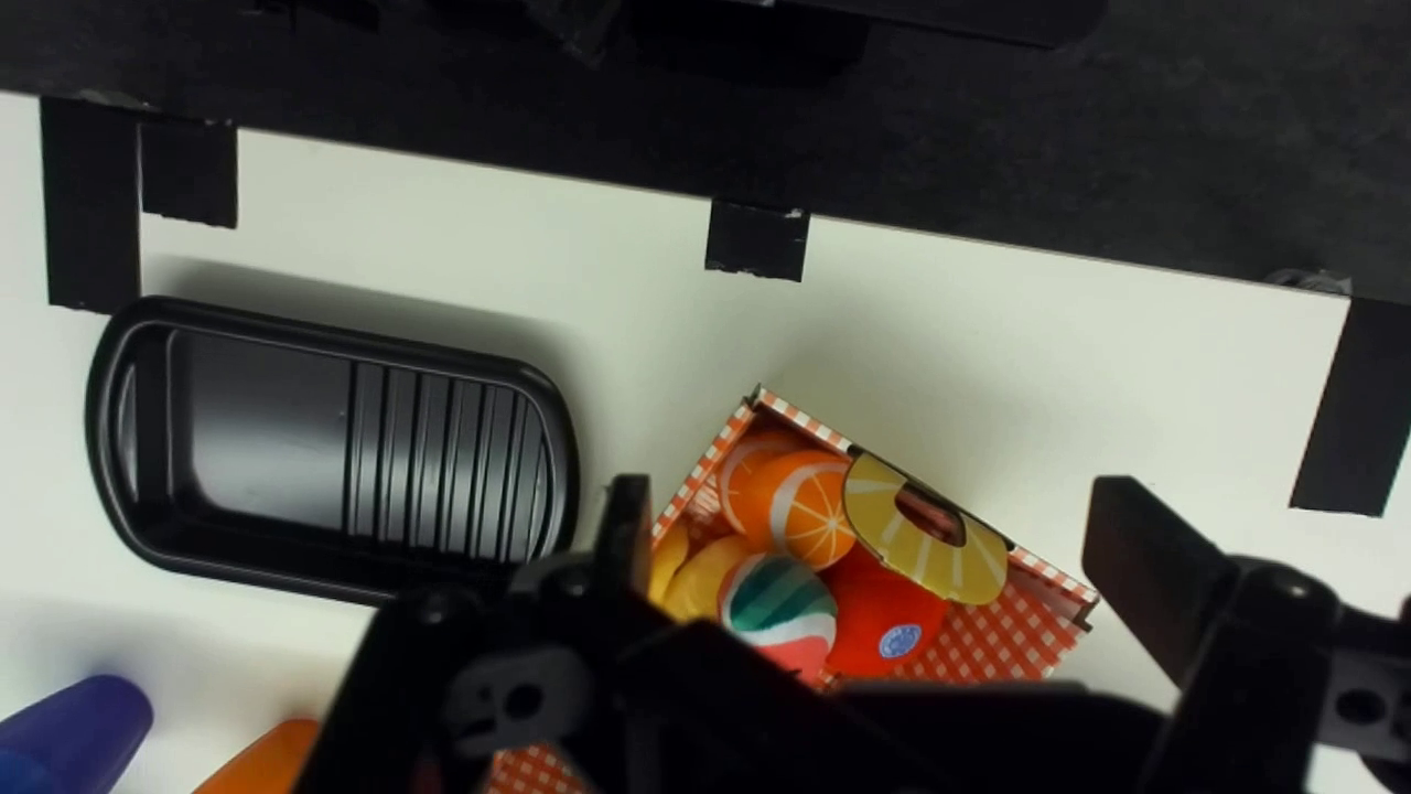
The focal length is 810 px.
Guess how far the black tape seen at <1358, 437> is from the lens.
0.420 m

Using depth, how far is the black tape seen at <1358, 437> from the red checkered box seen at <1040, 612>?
0.211 m

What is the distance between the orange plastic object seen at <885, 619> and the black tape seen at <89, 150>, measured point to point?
0.453 m

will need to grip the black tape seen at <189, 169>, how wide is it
0.049 m

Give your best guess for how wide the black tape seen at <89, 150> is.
0.049 m

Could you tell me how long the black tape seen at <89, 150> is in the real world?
0.106 m

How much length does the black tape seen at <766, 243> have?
0.049 m

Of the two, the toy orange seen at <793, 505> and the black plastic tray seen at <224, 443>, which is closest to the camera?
The toy orange

